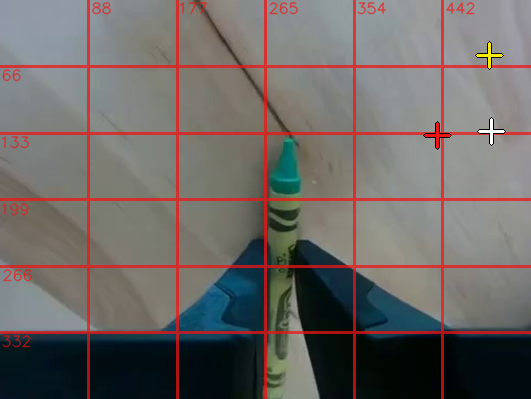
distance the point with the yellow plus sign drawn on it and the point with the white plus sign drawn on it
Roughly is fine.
2 cm.

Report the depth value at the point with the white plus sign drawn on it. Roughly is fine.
11 cm.

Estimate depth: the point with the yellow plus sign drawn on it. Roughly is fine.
10 cm.

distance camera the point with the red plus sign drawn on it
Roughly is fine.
11 cm.

